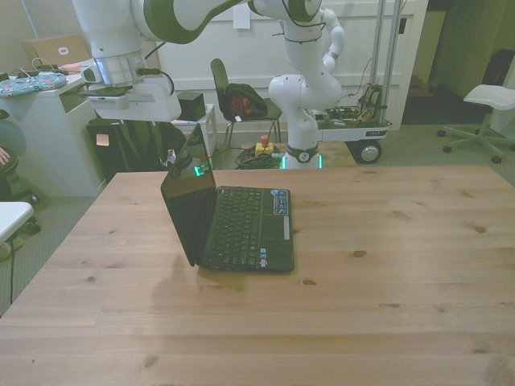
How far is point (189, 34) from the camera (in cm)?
54.5
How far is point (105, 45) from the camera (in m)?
0.541
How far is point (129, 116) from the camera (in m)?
0.638
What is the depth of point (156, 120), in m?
0.623
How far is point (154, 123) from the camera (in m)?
0.629
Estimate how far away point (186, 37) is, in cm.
54.7
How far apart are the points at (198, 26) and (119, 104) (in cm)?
22.2
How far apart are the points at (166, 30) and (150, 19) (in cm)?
2.9
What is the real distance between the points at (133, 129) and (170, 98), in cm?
15.3
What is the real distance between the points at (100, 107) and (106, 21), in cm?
19.0
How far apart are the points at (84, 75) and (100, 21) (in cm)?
12.9
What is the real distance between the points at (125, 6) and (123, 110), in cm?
18.7
